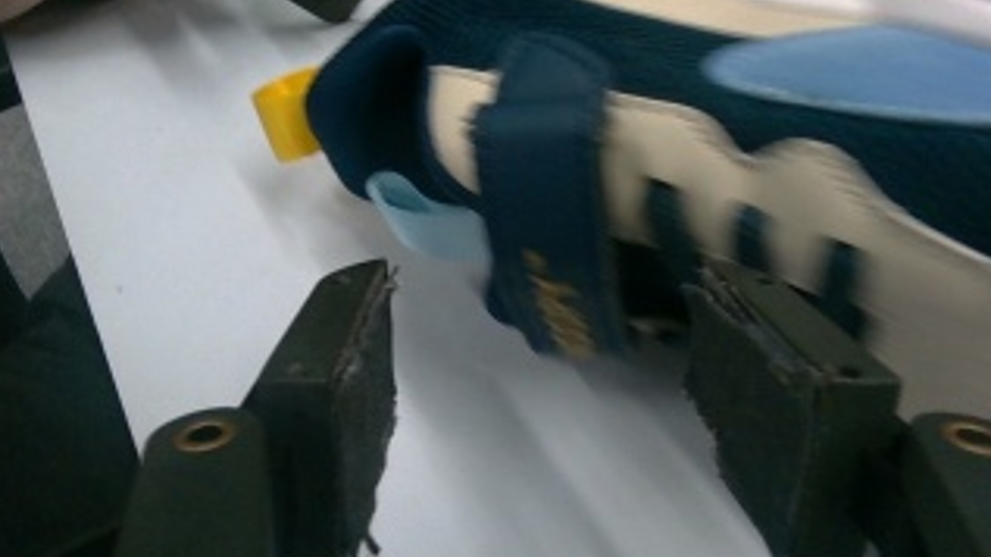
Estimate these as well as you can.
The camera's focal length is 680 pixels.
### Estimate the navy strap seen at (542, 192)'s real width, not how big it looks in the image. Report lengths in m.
0.024 m.

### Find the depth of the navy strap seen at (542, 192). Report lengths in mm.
129 mm.

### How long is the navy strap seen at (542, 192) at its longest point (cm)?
6.8 cm.

